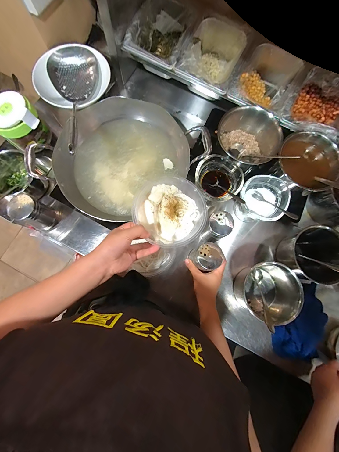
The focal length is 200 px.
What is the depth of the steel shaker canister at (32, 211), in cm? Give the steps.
Edges: (6, 204), (59, 218)
True size ~ 14.1 cm
Size in pixels = sqrt((59 - 6)**2 + (218 - 204)**2) = 55 px
Depth = focal length * true size / size in pixels = 200 * 14.1 / 55 = 51.3 cm
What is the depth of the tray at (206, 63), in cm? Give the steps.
Edges: (230, 20), (196, 94)
True size ~ 24.0 cm
Size in pixels = sqrt((230 - 196)**2 + (94 - 20)**2) = 81 px
Depth = focal length * true size / size in pixels = 200 * 24.0 / 81 = 59.3 cm
